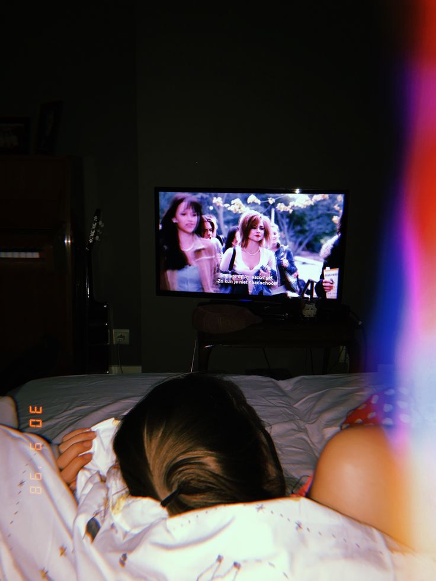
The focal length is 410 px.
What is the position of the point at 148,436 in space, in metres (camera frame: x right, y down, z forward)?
(-0.11, 0.24, 0.65)

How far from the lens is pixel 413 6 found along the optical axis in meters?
2.14

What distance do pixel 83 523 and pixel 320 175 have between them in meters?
2.20

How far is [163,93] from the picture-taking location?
7.57 ft

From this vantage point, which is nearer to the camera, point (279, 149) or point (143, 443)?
point (143, 443)

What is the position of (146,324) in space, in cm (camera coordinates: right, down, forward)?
(-46, 21, 257)

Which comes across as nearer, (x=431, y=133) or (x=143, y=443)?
(x=143, y=443)

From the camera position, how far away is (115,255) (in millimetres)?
2701

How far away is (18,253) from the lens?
2199 millimetres

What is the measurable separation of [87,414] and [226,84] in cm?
194

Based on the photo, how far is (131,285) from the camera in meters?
2.74

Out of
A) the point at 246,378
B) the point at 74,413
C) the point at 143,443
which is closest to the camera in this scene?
the point at 143,443

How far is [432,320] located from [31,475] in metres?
1.95

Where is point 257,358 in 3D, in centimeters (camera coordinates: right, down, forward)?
(25, 44, 263)

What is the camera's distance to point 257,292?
2.40 meters

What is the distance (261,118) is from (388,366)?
1.65 metres

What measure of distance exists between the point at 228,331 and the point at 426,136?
150cm

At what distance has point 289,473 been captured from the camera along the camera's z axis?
3.17 feet

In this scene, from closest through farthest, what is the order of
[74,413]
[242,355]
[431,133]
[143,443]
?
[143,443] → [74,413] → [431,133] → [242,355]

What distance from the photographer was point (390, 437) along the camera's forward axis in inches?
26.9

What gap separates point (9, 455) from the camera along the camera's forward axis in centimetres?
72

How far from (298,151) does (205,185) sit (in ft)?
1.88

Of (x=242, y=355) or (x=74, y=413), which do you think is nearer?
(x=74, y=413)
